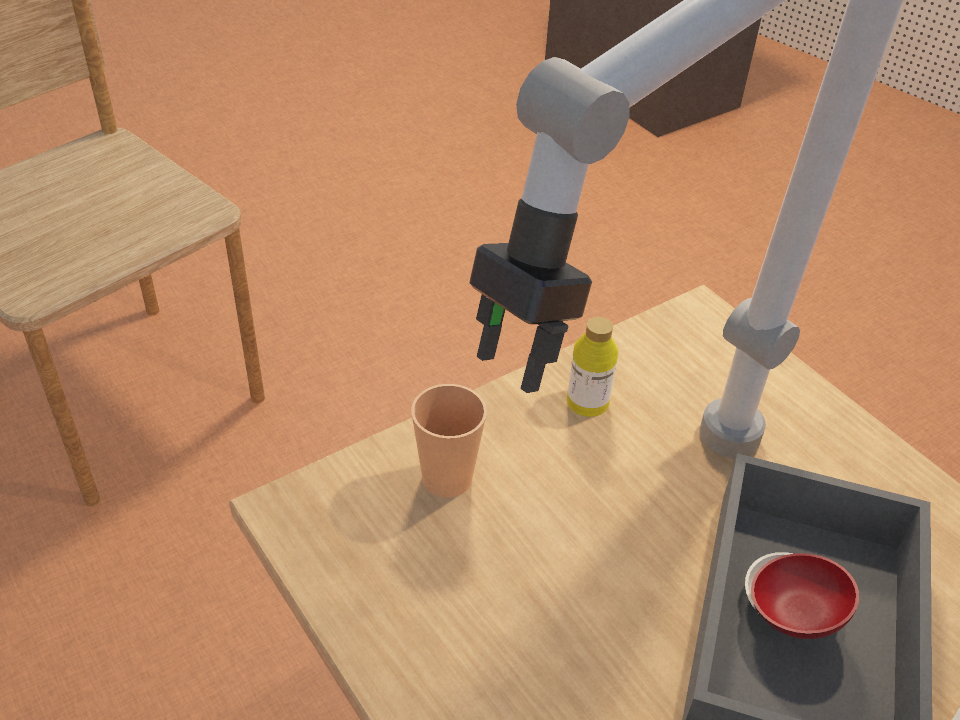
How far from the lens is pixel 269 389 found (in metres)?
2.119

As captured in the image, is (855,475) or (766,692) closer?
(766,692)

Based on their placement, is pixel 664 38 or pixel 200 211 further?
pixel 200 211

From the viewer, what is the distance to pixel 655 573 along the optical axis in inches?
42.09

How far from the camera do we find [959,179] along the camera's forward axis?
2.810 metres

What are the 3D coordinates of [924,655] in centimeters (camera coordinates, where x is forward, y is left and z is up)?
(92.5, -40.3, -26.8)

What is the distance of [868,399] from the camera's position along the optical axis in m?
2.166

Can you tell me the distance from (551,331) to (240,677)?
1.126 metres

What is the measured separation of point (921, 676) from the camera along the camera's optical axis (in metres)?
0.910

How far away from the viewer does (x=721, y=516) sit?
43.18 inches

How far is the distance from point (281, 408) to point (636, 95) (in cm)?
148.0

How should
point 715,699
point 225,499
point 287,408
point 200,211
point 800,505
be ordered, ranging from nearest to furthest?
1. point 715,699
2. point 800,505
3. point 200,211
4. point 225,499
5. point 287,408

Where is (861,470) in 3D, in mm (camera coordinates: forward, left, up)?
(1185, -443, -128)

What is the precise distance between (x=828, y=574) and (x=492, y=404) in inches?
16.91

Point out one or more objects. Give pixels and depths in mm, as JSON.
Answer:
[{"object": "bottle", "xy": [593, 369], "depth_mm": 1177}]

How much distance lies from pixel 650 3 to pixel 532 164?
7.195 feet

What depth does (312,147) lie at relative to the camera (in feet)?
9.186

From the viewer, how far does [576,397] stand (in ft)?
3.995
